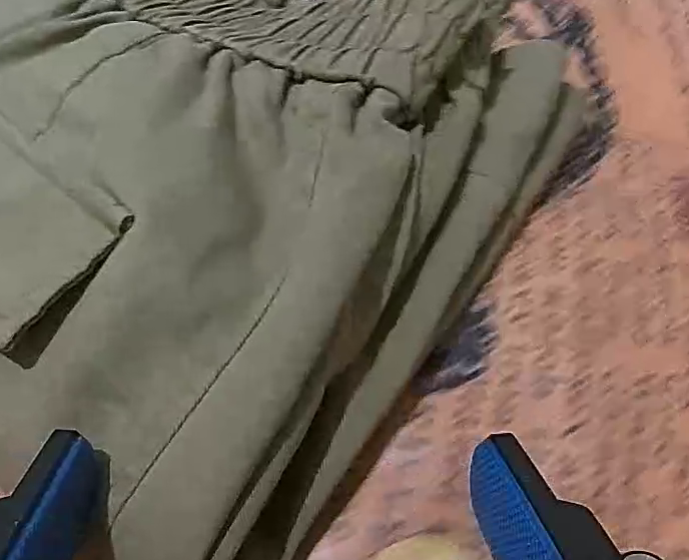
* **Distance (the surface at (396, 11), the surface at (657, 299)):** 11 centimeters
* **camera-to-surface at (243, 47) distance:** 16 centimeters
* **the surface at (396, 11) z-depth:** 17 centimeters
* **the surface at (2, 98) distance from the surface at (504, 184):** 15 centimeters
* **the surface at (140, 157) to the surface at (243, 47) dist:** 5 centimeters
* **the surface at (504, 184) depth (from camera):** 15 centimeters
